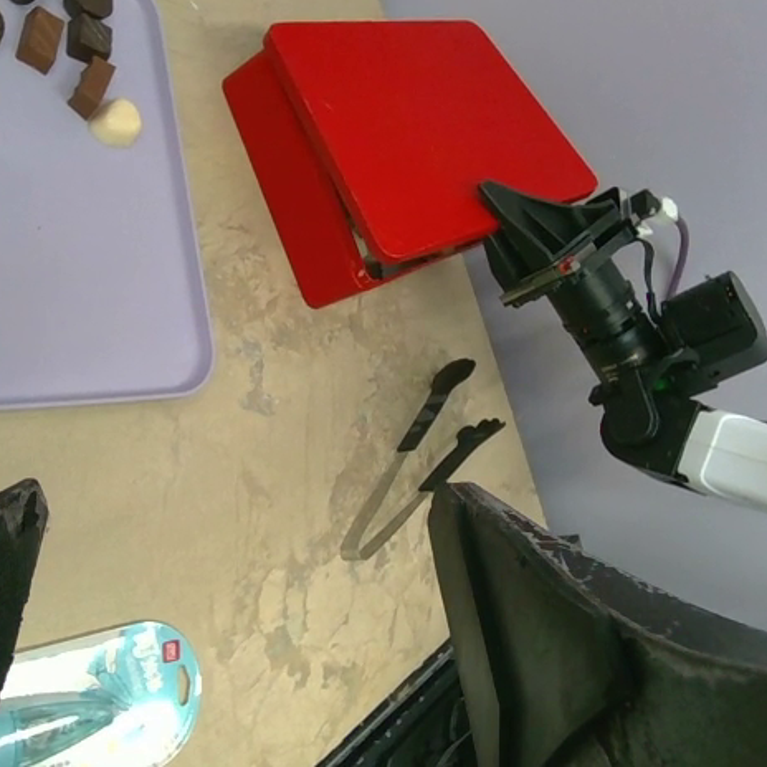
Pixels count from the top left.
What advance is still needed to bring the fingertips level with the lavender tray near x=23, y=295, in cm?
22.4
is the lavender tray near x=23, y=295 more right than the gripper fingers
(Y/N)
N
